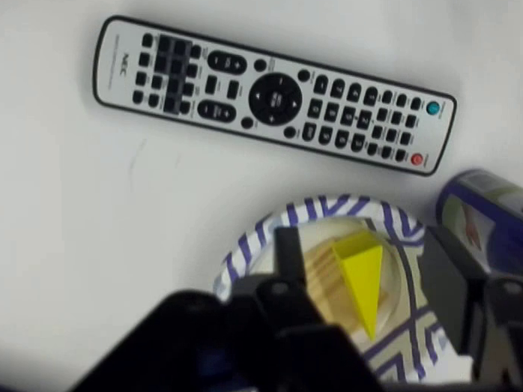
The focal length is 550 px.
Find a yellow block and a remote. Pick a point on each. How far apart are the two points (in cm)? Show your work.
Yellow block: pixel (357, 249), depth ≈ 34.0 cm
Remote: pixel (177, 76), depth ≈ 31.0 cm
Offset across the image ≈ 14.7 cm
Depth offset = 34.0 − 31.0 = 3.0 cm
Straight-line distance = √(offset across the image² + depth offset²) = √(14.7² + 3.0²) = 15.0 cm
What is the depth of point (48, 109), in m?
0.327
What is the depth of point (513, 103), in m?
0.354
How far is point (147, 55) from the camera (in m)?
0.306
